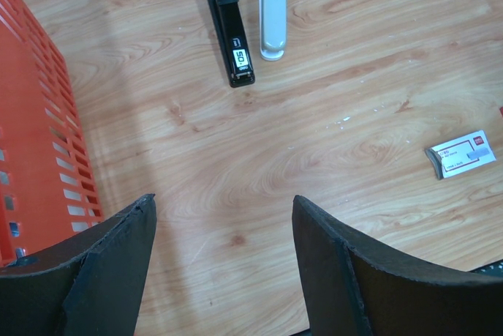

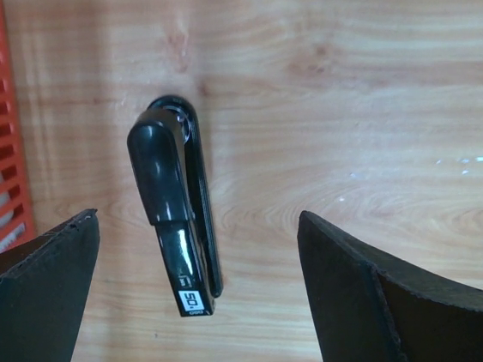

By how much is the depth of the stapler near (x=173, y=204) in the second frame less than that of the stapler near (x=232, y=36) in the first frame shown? 155 mm
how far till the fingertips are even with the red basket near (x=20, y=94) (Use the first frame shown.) 109 mm
